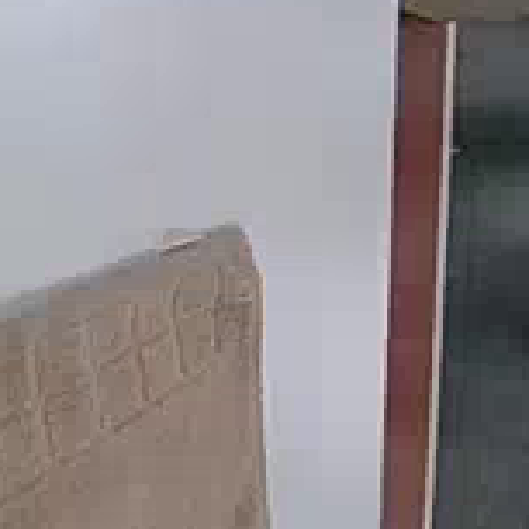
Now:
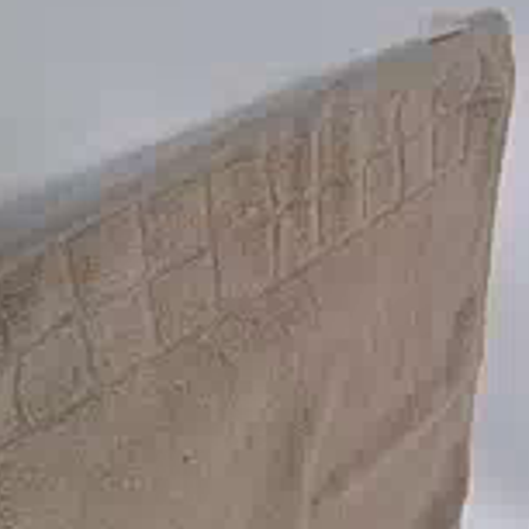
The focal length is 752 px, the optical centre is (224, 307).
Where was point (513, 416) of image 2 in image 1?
out of view
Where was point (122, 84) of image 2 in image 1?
out of view
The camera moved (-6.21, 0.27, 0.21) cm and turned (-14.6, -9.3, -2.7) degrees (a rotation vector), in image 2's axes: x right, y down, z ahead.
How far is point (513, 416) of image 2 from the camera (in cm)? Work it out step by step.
Match in image 1: out of view, so can't triangulate
Depth by eye ≈ 62.0 cm
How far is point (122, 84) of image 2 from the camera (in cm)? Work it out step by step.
Match in image 1: out of view, so can't triangulate
Depth by eye ≈ 25.1 cm
